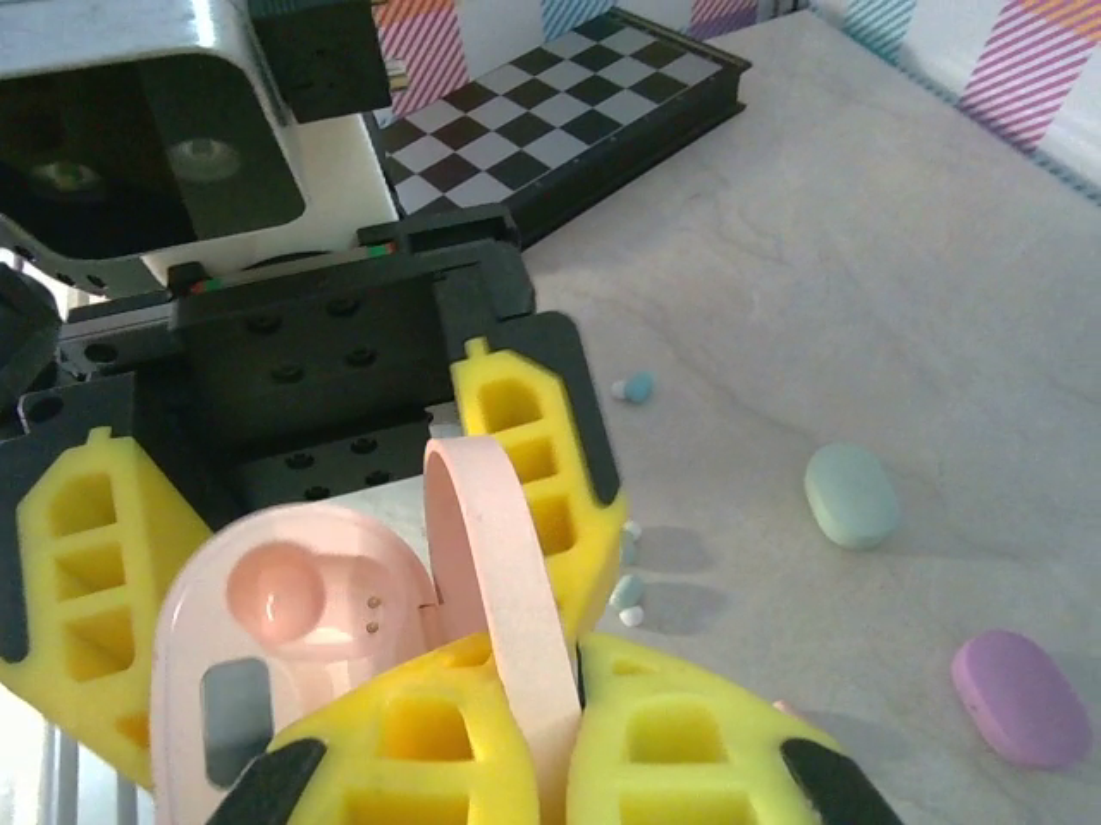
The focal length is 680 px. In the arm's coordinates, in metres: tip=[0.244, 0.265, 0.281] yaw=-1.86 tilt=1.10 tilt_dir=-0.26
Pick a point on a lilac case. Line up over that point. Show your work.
Lilac case: pixel (1021, 696)
Going straight down, the gripper lands at: (553, 669)
Offset right in the picture: about 0.197 m
Offset up in the picture: about 0.049 m (as if seen from straight overhead; perspective puts the point's pixel below the landing spot)
Picture right, in the arm's axes = (cos(yaw), sin(yaw)) = (cos(-1.86), sin(-1.86)) = (-0.285, -0.958)
Picture up, in the arm's axes = (-sin(yaw), cos(yaw)) = (0.958, -0.285)
Move = offset right * picture right + offset up * picture up = 0.197 * (-0.285, -0.958) + 0.049 * (0.958, -0.285) = (-0.009, -0.203) m
New position = tip + move = (0.244, 0.265) + (-0.009, -0.203) = (0.235, 0.062) m
Distance to move = sqrt((-0.009)^2 + (-0.203)^2) = 0.203 m
Lined up already (within 0.02 m)? 0.203 >= 0.02, so no
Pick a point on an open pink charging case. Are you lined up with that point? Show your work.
Open pink charging case: pixel (293, 619)
Going straight down, the gripper lands at: (553, 669)
Offset right in the picture: about -0.039 m
Offset up in the picture: about 0.009 m
Picture right, in the arm's axes = (cos(yaw), sin(yaw)) = (cos(-1.86), sin(-1.86)) = (-0.285, -0.958)
Picture up, in the arm's axes = (-sin(yaw), cos(yaw)) = (0.958, -0.285)
Move = offset right * picture right + offset up * picture up = -0.039 * (-0.285, -0.958) + 0.009 * (0.958, -0.285) = (0.020, 0.035) m
New position = tip + move = (0.244, 0.265) + (0.020, 0.035) = (0.264, 0.300) m
Distance to move = sqrt(0.020^2 + 0.035^2) = 0.040 m
Lined up (within 0.02 m)? 0.040 >= 0.02, so no
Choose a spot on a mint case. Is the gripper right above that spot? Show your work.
Mint case: pixel (852, 495)
Going straight down, the gripper lands at: (553, 669)
Offset right in the picture: about 0.151 m
Offset up in the picture: about 0.155 m
Picture right, in the arm's axes = (cos(yaw), sin(yaw)) = (cos(-1.86), sin(-1.86)) = (-0.285, -0.958)
Picture up, in the arm's axes = (-sin(yaw), cos(yaw)) = (0.958, -0.285)
Move = offset right * picture right + offset up * picture up = 0.151 * (-0.285, -0.958) + 0.155 * (0.958, -0.285) = (0.105, -0.189) m
New position = tip + move = (0.244, 0.265) + (0.105, -0.189) = (0.349, 0.076) m
Distance to move = sqrt(0.105^2 + (-0.189)^2) = 0.216 m
Lined up (within 0.02 m)? 0.216 >= 0.02, so no
